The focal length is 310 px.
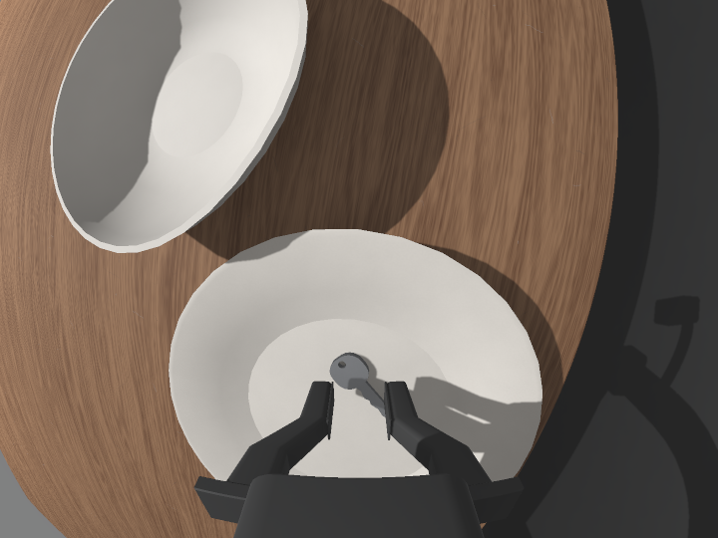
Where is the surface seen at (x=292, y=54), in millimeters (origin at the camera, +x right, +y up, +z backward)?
(-29, 93, -112)

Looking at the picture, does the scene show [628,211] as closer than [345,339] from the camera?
No

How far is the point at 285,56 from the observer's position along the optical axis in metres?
0.120

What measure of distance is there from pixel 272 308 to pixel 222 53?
0.482 ft

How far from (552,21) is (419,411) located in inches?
9.35

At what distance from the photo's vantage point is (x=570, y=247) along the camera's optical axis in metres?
0.137

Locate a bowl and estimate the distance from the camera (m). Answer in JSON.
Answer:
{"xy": [171, 113], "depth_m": 0.146}

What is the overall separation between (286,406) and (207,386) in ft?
0.156

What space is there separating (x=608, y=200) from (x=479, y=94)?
0.091 meters

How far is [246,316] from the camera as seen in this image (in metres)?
0.150

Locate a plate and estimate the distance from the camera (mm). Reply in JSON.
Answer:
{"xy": [367, 312], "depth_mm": 148}

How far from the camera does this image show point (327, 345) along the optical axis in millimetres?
155

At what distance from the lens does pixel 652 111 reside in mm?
301

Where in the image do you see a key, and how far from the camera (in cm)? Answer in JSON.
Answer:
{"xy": [355, 378], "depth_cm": 15.2}

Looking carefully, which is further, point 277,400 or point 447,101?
point 277,400

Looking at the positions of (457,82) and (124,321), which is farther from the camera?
(124,321)

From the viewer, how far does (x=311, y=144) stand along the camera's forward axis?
145 mm

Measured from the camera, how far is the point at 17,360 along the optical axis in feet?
0.727

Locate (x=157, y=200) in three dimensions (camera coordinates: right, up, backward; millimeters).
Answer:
(-108, 37, -142)

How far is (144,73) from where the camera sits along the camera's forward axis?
5.46 inches
